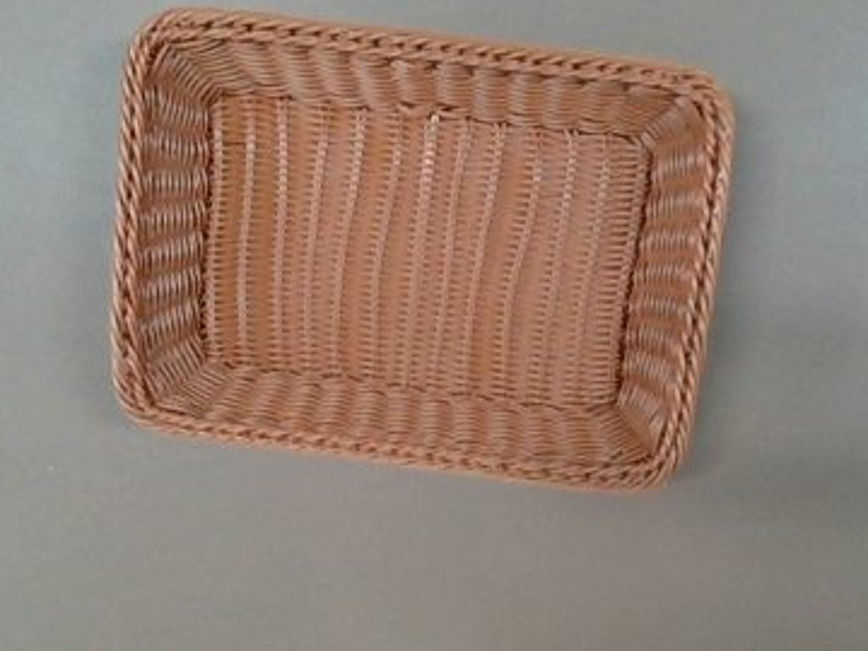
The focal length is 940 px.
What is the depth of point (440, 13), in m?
0.57
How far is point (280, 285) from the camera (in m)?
0.60
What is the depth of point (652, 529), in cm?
62.0
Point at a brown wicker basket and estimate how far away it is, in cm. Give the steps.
Location: (418, 44)
Edge pixels: (116, 212), (714, 286)
Span in pixels = √((714 − 116)² + (286 − 212)²) = 603 px
Real span ≈ 34.3 cm
Depth = focal length × real span / span in pixels = 940 × 34.3 / 603 = 53.5 cm
